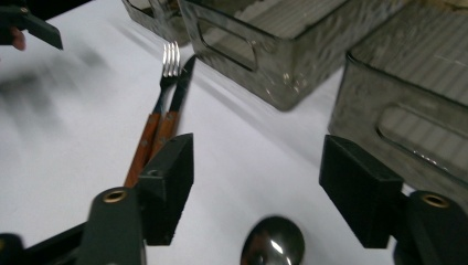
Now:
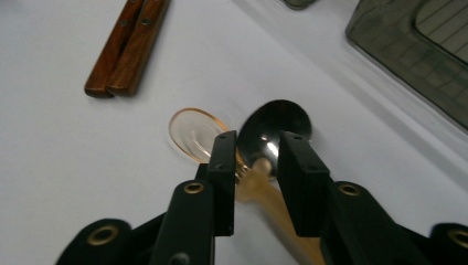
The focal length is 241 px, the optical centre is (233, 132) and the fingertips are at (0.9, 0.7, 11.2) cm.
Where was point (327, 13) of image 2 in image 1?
[311, 112]
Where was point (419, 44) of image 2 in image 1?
[382, 146]
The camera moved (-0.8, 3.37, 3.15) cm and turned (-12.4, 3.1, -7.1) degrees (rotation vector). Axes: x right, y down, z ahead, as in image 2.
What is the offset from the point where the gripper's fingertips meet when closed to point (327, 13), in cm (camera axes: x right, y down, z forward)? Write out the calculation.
Match in image 1: (311, 112)
Lens distortion: small
Corrected for the turn = (311, 112) rotated by (12.4, -3.1, 7.1) degrees = (305, 68)
Parallax in y = 68 − 13 = 55 px
Pixels from centre = 68 − 132 = -64 px
Depth = (focal length × move down − pixels from centre × move ahead) / parallax = (241 × 3.37 − (-64) × 3.15) / 55 = (812.17 − (-201.6)) / 55 = 1013.77 / 55 = 18.4 cm
Right of the camera = (x − centre x) × depth / focal length = (327 − 233) × 18.4 / 241 = 7.2 cm
Down from the camera = (y − centre y) × depth / focal length = (13 − 132) × 18.4 / 241 = -9.1 cm
Offset = (right, down, depth) − fingertips = (7.2, -9.1, 18.4) − (0.9, 0.7, 11.2) = (6.3, -9.8, 7.2) cm
If I closed now, would that point be between the fingertips? no
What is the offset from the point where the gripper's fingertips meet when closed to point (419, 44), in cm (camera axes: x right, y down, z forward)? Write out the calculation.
Match in image 1: (382, 146)
Lens distortion: small
Corrected for the turn = (382, 146) rotated by (12.4, -3.1, 7.1) degrees = (365, 111)
Parallax in y = 111 − 44 = 67 px
Pixels from centre = 111 − 132 = -21 px
Depth = (focal length × move down − pixels from centre × move ahead) / parallax = (241 × 3.37 − (-21) × 3.15) / 67 = (812.17 − (-66.15)) / 67 = 878.32 / 67 = 13.1 cm
Right of the camera = (x − centre x) × depth / focal length = (419 − 233) × 13.1 / 241 = 10.1 cm
Down from the camera = (y − centre y) × depth / focal length = (44 − 132) × 13.1 / 241 = -4.8 cm
Offset = (right, down, depth) − fingertips = (10.1, -4.8, 13.1) − (0.9, 0.7, 11.2) = (9.2, -5.5, 1.9) cm
If I closed now, would that point be between the fingertips? no
